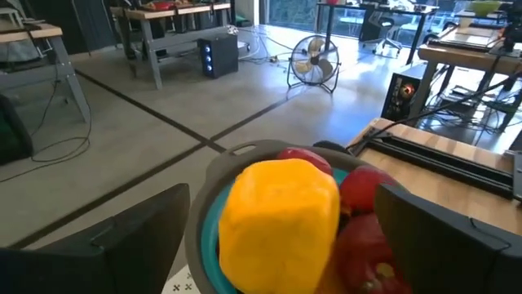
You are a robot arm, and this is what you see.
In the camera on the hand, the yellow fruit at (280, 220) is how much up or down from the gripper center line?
In the wrist camera image, the vertical offset of the yellow fruit at (280, 220) from the gripper's pointing line is 1.1 in down.
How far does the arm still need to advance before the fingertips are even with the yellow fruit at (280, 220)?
To be level with the yellow fruit at (280, 220), the gripper must still advance 1.0 in.
